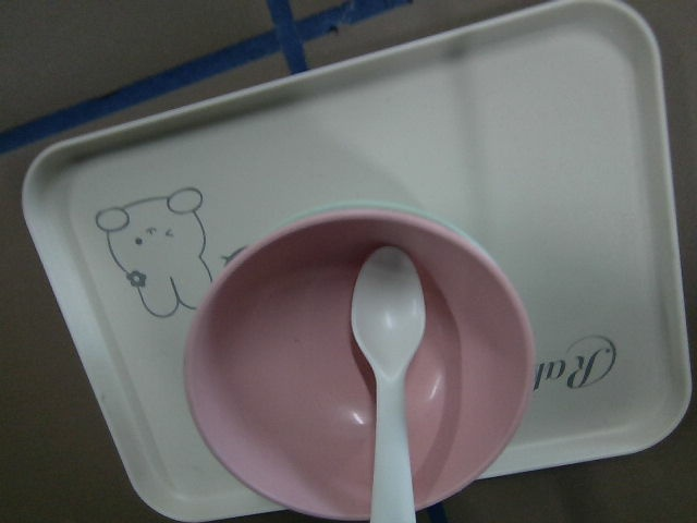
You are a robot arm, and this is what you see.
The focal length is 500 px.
Now determine: pixel [499, 110] or pixel [28, 270], which is farther from the camera? Pixel [28, 270].
Tell me how far it is between pixel [26, 274] and pixel [196, 121]. 132mm.
Estimate depth: pixel [196, 121]. 246mm.
